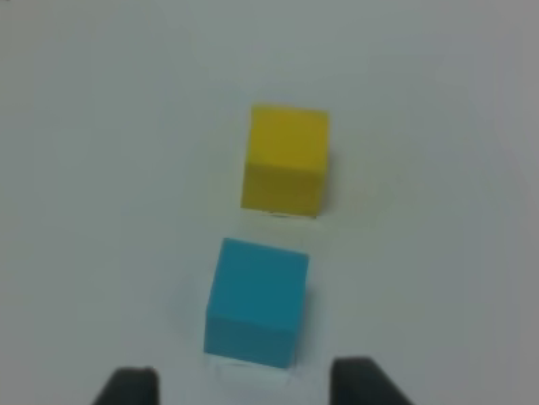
Operator check: the sky-blue cube near (258, 301) left or right of TCP? Reply in plain English.
The sky-blue cube near (258, 301)? right.
Going 49cm along the direction the fingers point: short of the yellow cube near (287, 159) still? (yes/no)
No.
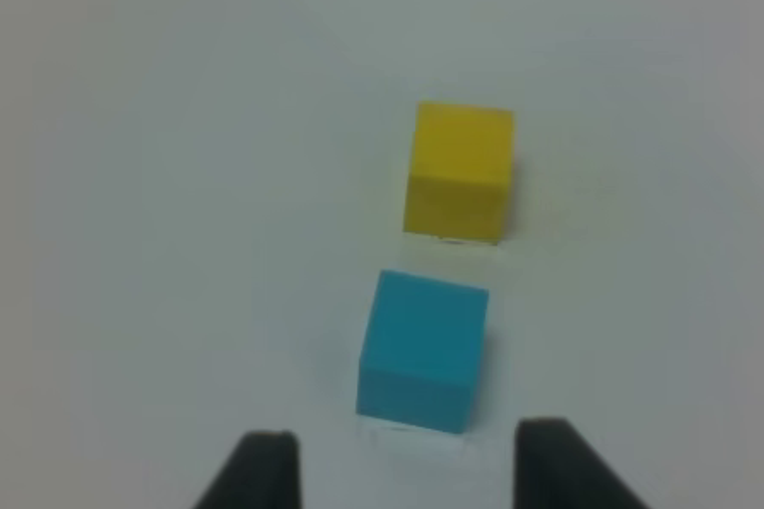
Operator check: the blue cube near (423, 345) left or right of TCP? Reply in plain English.
The blue cube near (423, 345)? right.
Going 50cm along the direction the fingers point: short of the blue cube near (423, 345) still? (yes/no)
No.
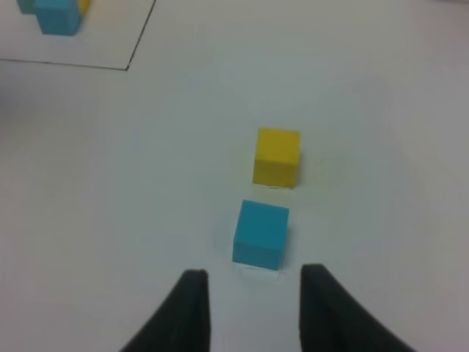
Operator check: the yellow block near (277, 156) left or right of TCP? Reply in plain English.
The yellow block near (277, 156)? right.
Going 40cm along the direction the fingers point: short of the sky-blue block near (260, 232) still? (yes/no)
No.
